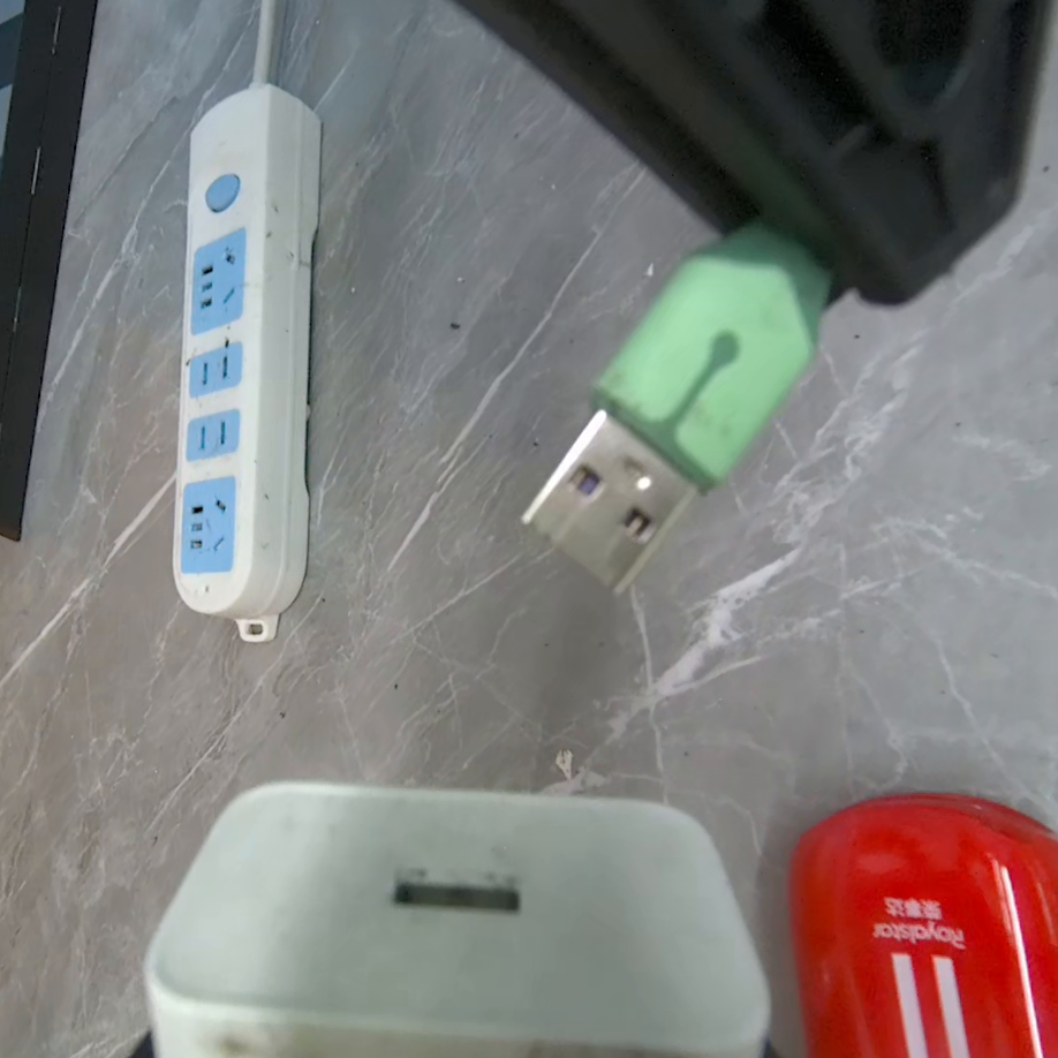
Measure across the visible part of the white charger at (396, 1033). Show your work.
Physical span ≈ 5.0 cm
Edge pixels: (153, 1033), (765, 1033)
Span in the image = 765 - 153 = 612 px
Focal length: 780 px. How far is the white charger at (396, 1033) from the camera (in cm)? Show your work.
Depth = focal length * physical span / span in the image = 780 * 5.0 / 612 = 6.4 cm
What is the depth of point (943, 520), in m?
0.176
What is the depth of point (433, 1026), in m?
0.062
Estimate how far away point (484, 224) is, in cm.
26.0
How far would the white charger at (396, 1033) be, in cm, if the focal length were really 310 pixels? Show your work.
Depth = focal length * physical span / span in the image = 310 * 5.0 / 612 = 2.5 cm
